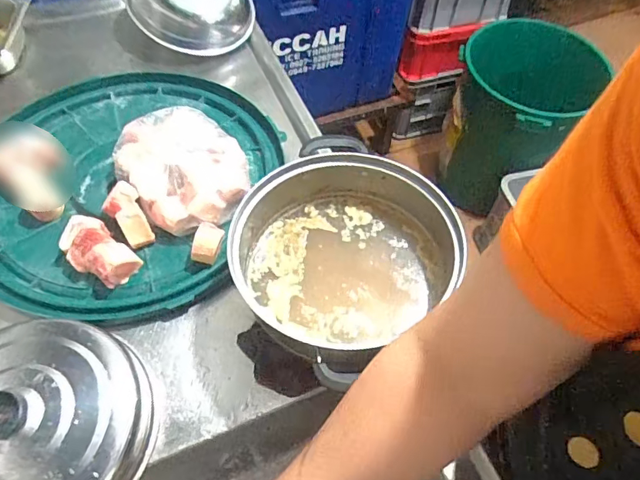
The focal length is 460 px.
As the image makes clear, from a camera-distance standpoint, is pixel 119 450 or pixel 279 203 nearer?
pixel 119 450

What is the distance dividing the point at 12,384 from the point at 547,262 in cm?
50.6

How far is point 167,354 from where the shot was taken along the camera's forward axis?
0.554 metres

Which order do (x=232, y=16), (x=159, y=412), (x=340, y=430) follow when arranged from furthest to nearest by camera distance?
(x=232, y=16) → (x=159, y=412) → (x=340, y=430)

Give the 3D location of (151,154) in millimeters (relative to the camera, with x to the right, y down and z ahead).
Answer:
(-228, -115, 641)

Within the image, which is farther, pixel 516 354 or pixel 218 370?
pixel 218 370

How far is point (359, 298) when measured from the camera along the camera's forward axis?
534 mm

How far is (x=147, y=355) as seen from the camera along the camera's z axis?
55.2cm

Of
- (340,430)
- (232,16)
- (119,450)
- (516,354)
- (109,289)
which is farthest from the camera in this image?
(232,16)

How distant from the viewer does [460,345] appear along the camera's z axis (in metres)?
0.319

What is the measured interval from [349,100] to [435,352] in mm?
1490

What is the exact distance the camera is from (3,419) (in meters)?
0.452

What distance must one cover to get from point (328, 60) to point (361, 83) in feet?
0.774

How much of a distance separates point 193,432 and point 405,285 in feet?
0.942

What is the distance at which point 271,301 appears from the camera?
539mm

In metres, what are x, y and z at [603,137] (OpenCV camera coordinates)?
(0.125, -0.045, 0.199)

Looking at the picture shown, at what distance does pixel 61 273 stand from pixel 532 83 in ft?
3.488

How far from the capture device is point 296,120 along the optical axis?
834 millimetres

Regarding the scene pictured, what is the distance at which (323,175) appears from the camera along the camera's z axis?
582mm

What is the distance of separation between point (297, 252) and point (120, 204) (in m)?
0.242

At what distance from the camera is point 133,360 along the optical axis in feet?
1.781

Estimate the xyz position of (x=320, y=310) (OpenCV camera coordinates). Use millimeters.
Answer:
(0, 81, 529)

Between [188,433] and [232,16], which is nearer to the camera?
[188,433]
